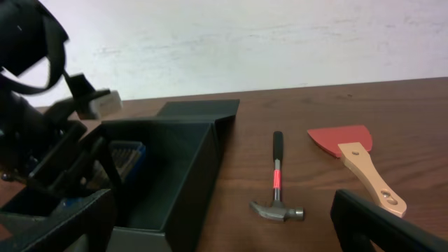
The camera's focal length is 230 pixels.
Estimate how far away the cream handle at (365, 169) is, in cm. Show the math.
Physical span: about 12.6 cm
Edges: (344, 143), (402, 215)
Span in pixels = sqrt((402 - 344)^2 + (215 - 143)^2) = 92 px
Depth = focal length * physical span / span in pixels = 230 * 12.6 / 92 = 31.5 cm
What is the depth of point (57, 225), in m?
0.065
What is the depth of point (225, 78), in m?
0.603
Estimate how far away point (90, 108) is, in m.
0.255
